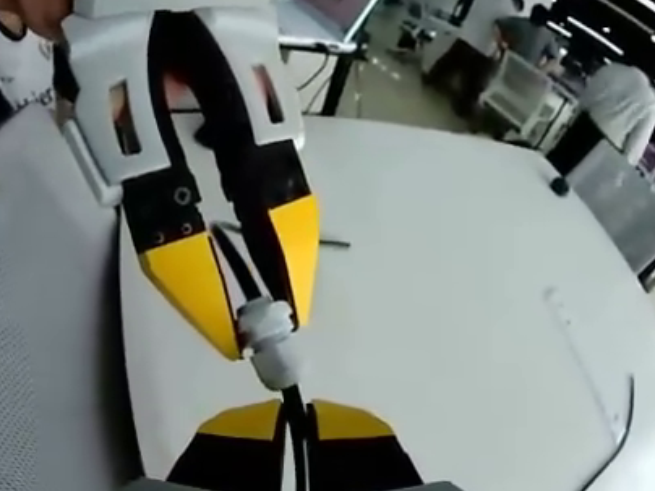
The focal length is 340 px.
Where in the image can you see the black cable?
(295, 490)

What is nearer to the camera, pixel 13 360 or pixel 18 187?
pixel 13 360

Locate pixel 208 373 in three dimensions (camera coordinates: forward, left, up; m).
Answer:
(0.263, 0.097, -0.109)

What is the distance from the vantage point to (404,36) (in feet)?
12.233

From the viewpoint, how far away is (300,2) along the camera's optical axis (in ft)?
2.008

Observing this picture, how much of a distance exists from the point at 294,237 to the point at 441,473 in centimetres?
28.6

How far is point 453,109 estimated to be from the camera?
10.397 feet

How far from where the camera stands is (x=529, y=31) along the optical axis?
7.123 feet

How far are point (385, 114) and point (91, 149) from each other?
2.668 meters

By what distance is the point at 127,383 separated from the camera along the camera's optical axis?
0.237m

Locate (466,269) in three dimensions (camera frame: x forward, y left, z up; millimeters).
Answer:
(455, -195, -34)

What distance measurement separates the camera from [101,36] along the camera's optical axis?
7.5 cm

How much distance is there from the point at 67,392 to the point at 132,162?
0.756 feet

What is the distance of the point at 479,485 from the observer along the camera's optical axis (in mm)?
258

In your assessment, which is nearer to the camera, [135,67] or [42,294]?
[135,67]

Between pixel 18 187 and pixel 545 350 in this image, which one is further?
pixel 545 350

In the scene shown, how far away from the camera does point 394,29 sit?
12.770ft

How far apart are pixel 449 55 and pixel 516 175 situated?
10.328 feet
